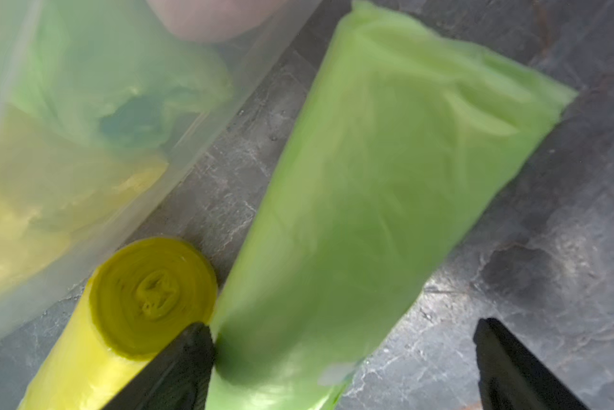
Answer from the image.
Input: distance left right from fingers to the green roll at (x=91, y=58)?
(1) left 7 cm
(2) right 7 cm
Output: 1
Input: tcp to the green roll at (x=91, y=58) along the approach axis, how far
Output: 2 cm.
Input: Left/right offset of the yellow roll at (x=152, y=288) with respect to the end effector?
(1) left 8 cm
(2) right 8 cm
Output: 1
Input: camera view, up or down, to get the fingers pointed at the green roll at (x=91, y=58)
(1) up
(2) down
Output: 1
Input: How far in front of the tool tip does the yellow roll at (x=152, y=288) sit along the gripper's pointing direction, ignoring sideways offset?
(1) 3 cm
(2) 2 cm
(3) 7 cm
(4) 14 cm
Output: 1
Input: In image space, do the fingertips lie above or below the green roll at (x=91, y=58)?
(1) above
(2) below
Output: 2
